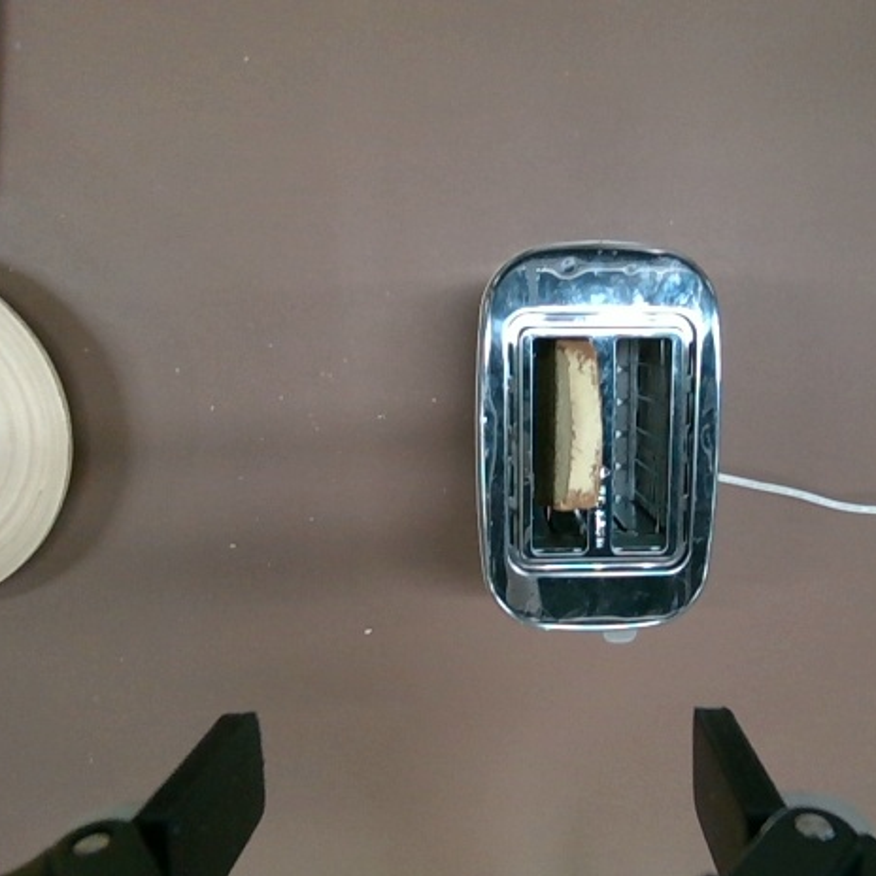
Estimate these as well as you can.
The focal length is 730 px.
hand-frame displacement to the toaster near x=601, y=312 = 5.8 cm to the right / 11.4 cm up / 29.6 cm forward
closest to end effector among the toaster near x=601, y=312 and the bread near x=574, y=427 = the bread
